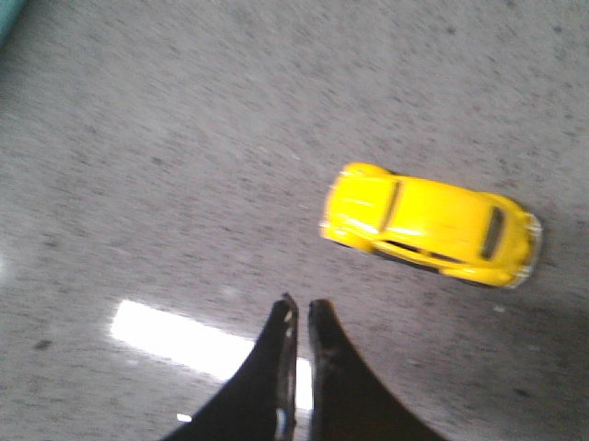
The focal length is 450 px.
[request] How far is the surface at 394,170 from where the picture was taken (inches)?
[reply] 10.4 in
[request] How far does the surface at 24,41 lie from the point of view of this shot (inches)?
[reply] 14.4 in
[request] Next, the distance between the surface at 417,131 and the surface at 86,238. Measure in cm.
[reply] 22.4 cm
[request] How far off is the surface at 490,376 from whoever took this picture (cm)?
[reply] 22.8 cm
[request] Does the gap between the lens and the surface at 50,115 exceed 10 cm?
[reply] yes
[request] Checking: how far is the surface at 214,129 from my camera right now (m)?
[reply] 0.301 m
